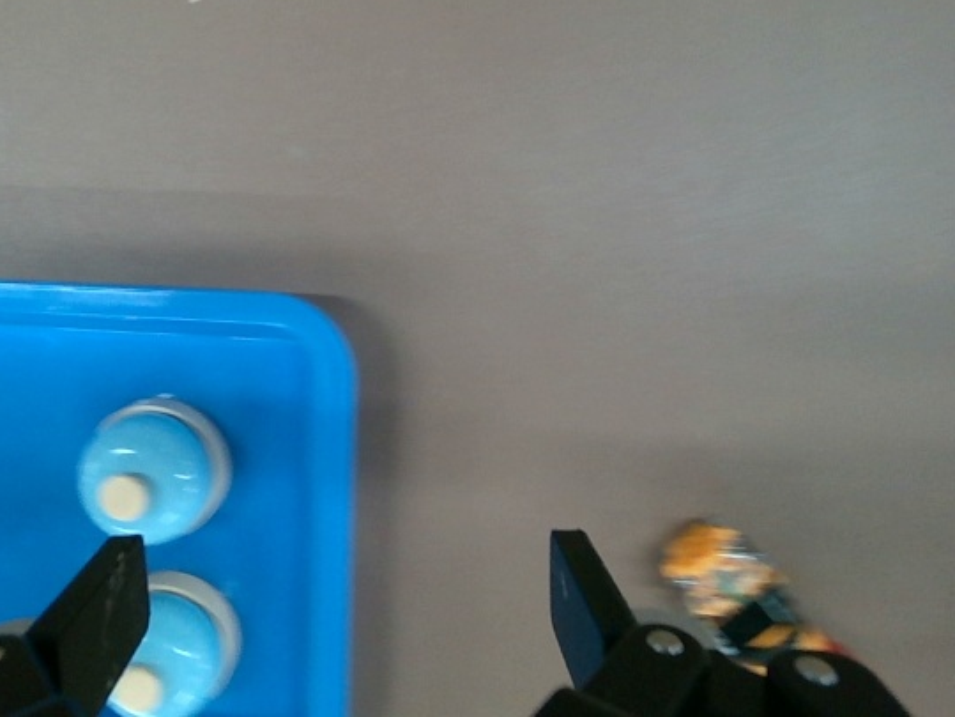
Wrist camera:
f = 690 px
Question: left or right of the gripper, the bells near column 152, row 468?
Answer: left

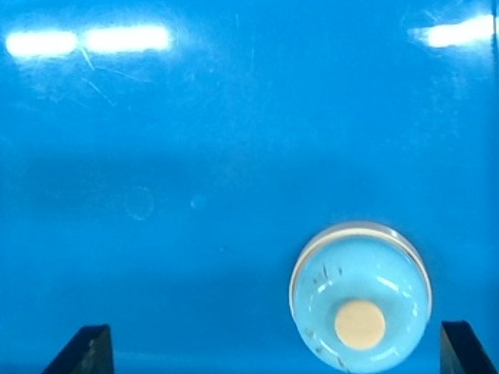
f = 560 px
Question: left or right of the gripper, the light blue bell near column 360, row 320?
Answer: right

